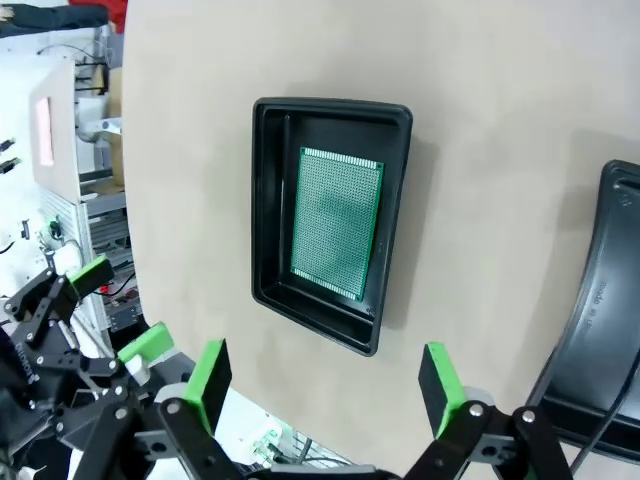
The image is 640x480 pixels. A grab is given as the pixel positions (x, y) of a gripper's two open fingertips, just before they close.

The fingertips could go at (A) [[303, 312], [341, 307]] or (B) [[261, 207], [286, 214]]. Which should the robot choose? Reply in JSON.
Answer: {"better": "B", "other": "finger_hits_object"}

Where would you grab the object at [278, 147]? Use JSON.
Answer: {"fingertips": [[327, 135], [331, 80]]}

